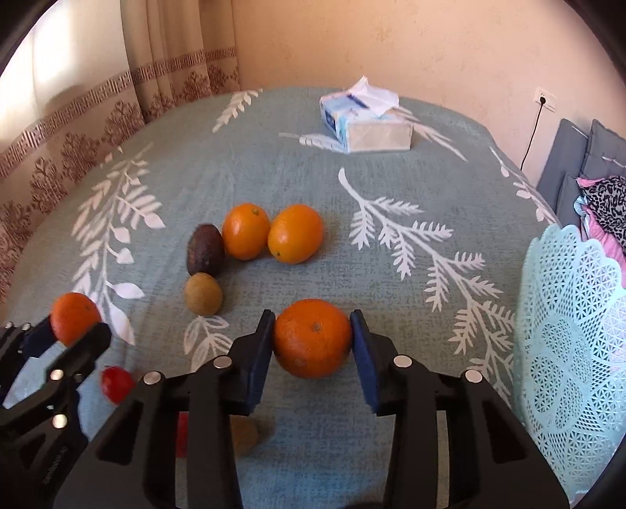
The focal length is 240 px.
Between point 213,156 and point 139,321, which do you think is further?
point 213,156

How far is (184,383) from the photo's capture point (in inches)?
2.59

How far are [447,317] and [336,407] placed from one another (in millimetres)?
94

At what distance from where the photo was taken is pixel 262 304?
0.156 meters

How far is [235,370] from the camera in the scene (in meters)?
0.075

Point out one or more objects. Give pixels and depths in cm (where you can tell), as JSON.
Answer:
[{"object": "dark avocado", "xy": [205, 249], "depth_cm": 15.3}, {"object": "pale blue lattice basket", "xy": [567, 341]}, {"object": "kiwi", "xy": [204, 295], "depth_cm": 14.0}, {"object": "tissue box", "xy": [366, 123], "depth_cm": 24.4}]

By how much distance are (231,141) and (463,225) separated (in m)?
0.313

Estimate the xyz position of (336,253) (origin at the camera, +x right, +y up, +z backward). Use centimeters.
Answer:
(2.0, 0.2, -18.0)

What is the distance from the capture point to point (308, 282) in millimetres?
165

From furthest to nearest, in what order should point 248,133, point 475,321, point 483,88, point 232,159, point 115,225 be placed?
point 483,88, point 248,133, point 232,159, point 115,225, point 475,321

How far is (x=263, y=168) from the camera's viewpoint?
25.5 centimetres

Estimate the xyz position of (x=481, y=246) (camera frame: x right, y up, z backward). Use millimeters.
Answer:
(156, 10, -179)

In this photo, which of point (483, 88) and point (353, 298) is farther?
point (483, 88)

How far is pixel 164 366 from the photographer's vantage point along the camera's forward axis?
0.413ft

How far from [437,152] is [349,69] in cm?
81.5

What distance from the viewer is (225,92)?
832 mm

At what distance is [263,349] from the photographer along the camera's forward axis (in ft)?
0.300

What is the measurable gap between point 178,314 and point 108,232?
0.169 meters
